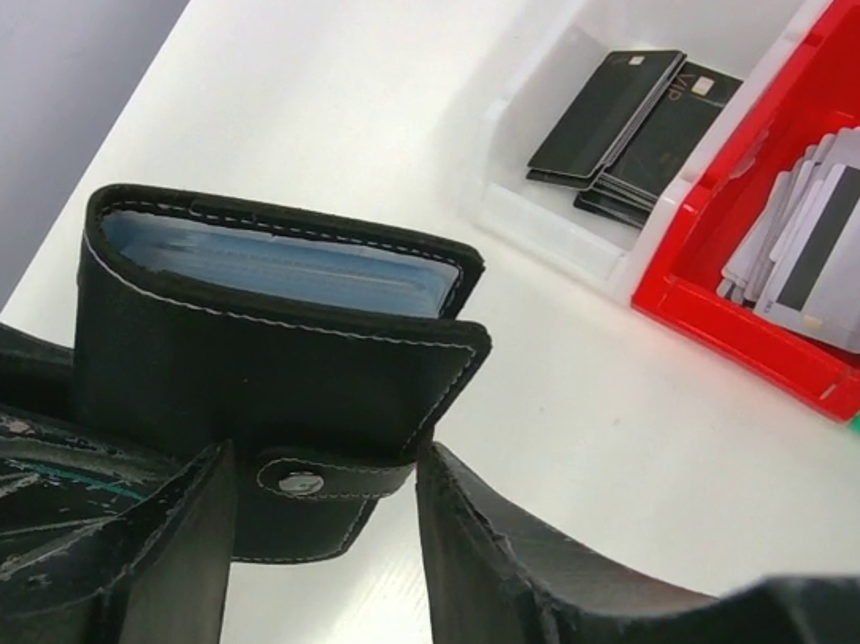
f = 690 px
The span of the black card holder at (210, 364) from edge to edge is 3 in.
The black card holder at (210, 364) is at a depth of 5 in.
